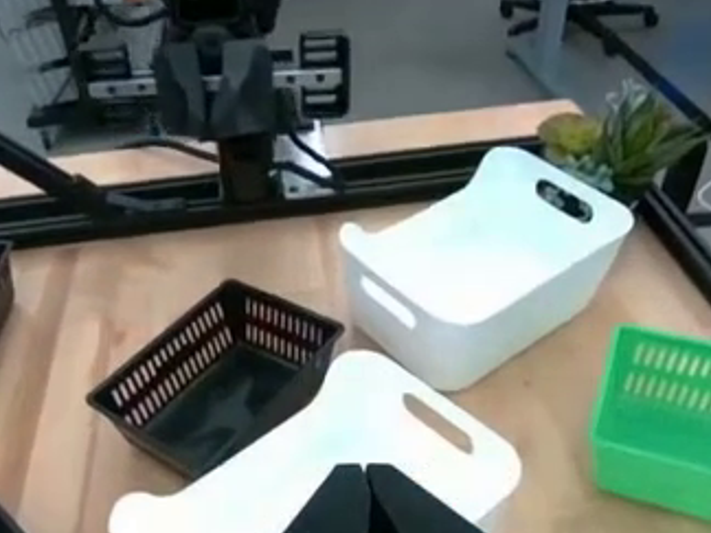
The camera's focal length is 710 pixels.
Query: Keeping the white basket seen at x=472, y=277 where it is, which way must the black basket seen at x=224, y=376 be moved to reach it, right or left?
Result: Right.
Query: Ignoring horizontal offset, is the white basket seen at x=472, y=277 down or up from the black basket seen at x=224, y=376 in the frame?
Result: Up.
